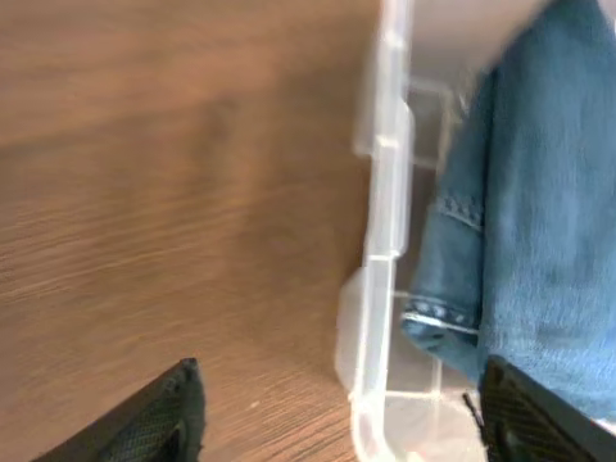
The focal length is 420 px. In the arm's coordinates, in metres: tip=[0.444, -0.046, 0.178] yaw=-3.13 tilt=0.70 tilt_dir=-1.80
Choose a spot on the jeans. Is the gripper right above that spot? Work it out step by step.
Jeans: at (547, 281)
Going straight down, the gripper lands at: (287, 344)
Error right in the picture ≈ 0.118 m
Error up in the picture ≈ 0.035 m
Picture right, in the arm's axes = (cos(yaw), sin(yaw)) = (cos(-3.13), sin(-3.13)) = (-1.000, -0.012)
Picture up, in the arm's axes = (-sin(yaw), cos(yaw)) = (0.012, -1.000)
Move = error right * picture right + error up * picture up = 0.118 * (-1.000, -0.012) + 0.035 * (0.012, -1.000) = (-0.118, -0.036) m
Goal = tip + move = (0.444, -0.046) + (-0.118, -0.036) = (0.326, -0.082) m
Distance to move = sqrt((-0.118)^2 + (-0.036)^2) = 0.123 m
Lined up (within 0.02 m)? 0.123 >= 0.02, so no
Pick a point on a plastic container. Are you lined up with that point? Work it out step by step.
Plastic container: at (442, 39)
Going straight down, the gripper lands at: (287, 344)
Error right in the picture ≈ 0.116 m
Error up in the picture ≈ 0.245 m
Picture right, in the arm's axes = (cos(yaw), sin(yaw)) = (cos(-3.13), sin(-3.13)) = (-1.000, -0.012)
Picture up, in the arm's axes = (-sin(yaw), cos(yaw)) = (0.012, -1.000)
Move = error right * picture right + error up * picture up = 0.116 * (-1.000, -0.012) + 0.245 * (0.012, -1.000) = (-0.113, -0.246) m
Goal = tip + move = (0.444, -0.046) + (-0.113, -0.246) = (0.331, -0.292) m
Distance to move = sqrt((-0.113)^2 + (-0.246)^2) = 0.271 m
Lined up (within 0.02 m)? 0.271 >= 0.02, so no
